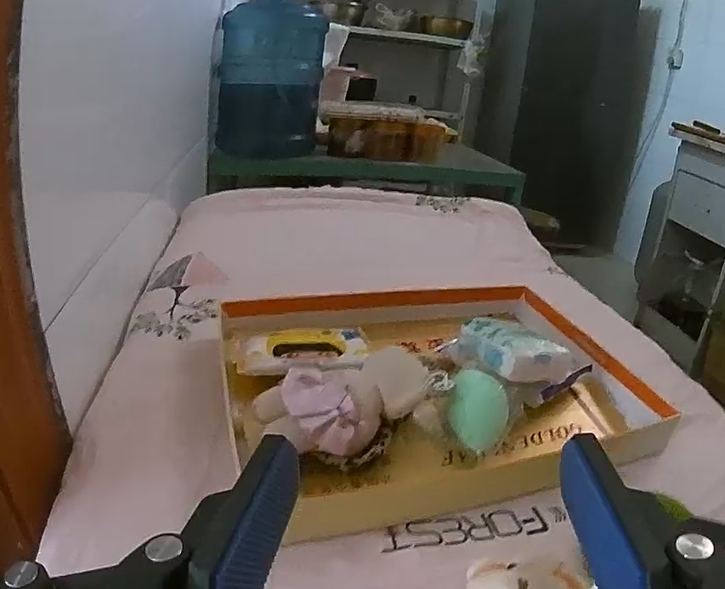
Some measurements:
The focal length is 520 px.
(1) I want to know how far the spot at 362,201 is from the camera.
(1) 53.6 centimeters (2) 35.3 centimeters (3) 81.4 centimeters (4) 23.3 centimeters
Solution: (3) 81.4 centimeters
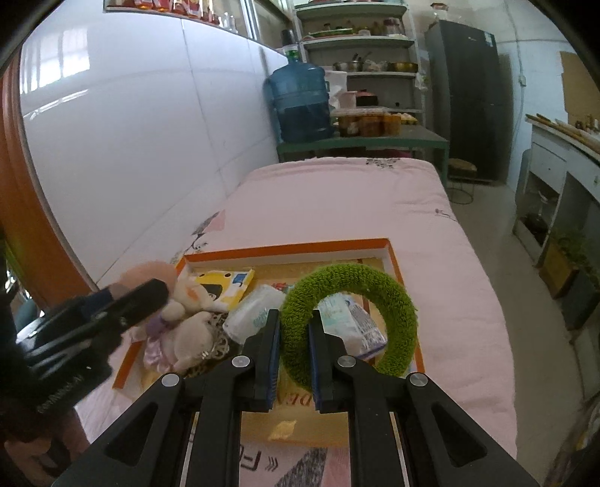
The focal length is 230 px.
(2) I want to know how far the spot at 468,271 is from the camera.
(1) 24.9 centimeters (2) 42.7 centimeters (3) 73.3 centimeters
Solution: (1) 24.9 centimeters
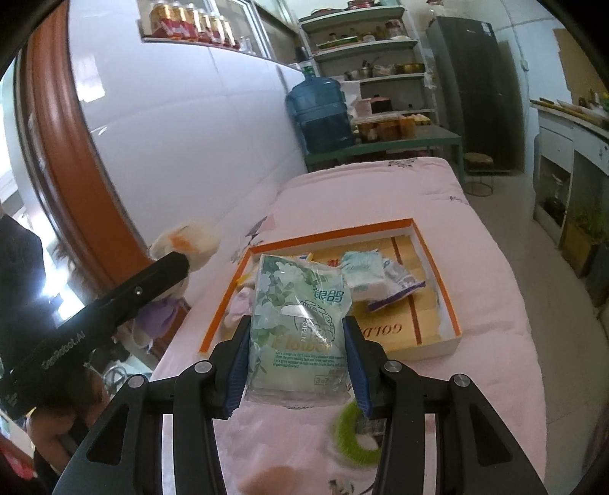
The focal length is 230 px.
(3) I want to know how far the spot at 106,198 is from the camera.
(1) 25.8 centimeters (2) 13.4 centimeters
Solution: (1) 25.8 centimeters
